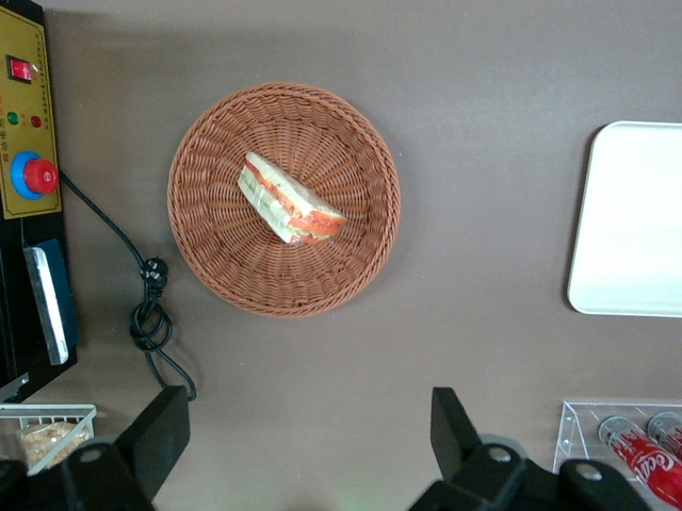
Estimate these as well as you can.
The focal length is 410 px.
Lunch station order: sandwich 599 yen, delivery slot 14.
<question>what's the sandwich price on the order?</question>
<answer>599 yen</answer>
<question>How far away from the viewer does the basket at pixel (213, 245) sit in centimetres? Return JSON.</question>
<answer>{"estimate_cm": 56.1}</answer>
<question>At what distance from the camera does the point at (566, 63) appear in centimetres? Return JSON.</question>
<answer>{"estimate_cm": 52.7}</answer>
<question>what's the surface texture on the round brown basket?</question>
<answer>It has a woven wicker texture.</answer>
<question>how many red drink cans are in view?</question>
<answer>There are two red cans.</answer>
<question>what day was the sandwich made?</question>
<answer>can't tell from the photo</answer>
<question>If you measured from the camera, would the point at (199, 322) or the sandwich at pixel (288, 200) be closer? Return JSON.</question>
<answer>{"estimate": "sandwich at pixel (288, 200)"}</answer>
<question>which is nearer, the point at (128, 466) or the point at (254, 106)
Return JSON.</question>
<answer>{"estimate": "point at (128, 466)"}</answer>
